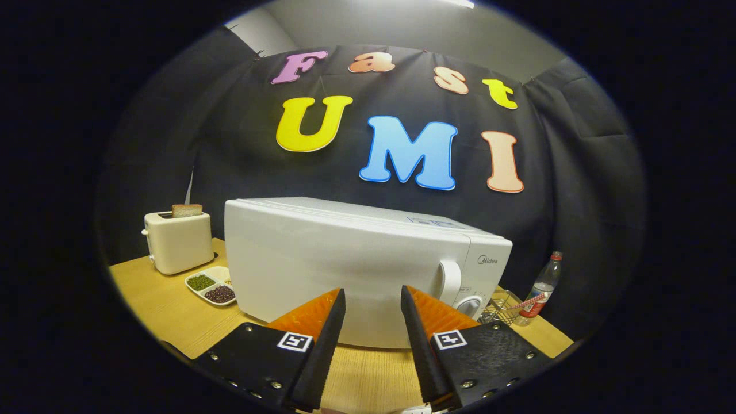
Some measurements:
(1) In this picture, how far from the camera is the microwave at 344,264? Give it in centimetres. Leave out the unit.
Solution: 19.1
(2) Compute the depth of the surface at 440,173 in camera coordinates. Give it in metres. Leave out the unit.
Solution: 0.614
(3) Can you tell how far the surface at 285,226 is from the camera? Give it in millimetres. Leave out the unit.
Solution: 188
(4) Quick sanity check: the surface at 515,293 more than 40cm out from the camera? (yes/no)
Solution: Yes.
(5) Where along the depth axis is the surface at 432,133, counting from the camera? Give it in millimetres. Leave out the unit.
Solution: 621
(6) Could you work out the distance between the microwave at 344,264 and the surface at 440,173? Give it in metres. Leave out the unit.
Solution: 0.544
